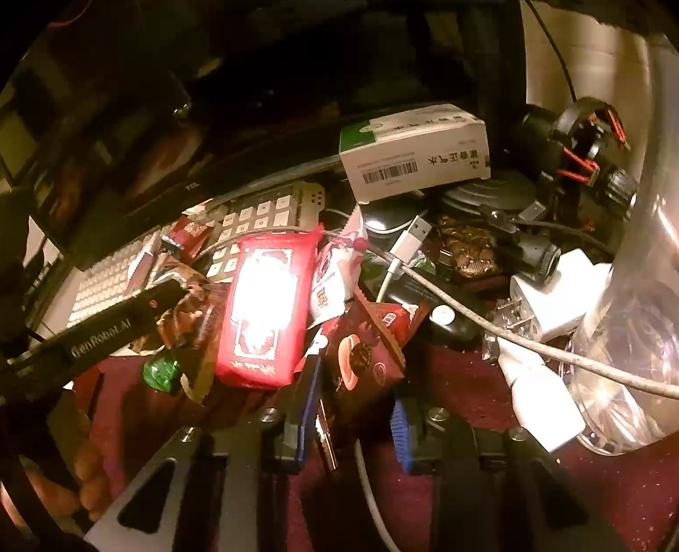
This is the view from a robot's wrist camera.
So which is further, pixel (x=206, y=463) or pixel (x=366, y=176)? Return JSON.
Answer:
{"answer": "pixel (x=366, y=176)"}
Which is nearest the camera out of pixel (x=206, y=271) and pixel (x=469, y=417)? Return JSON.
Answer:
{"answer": "pixel (x=469, y=417)"}
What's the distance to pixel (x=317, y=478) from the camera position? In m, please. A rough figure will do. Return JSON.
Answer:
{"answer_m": 0.10}
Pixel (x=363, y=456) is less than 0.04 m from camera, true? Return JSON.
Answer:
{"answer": false}
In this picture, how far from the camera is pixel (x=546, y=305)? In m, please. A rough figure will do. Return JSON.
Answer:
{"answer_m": 0.11}
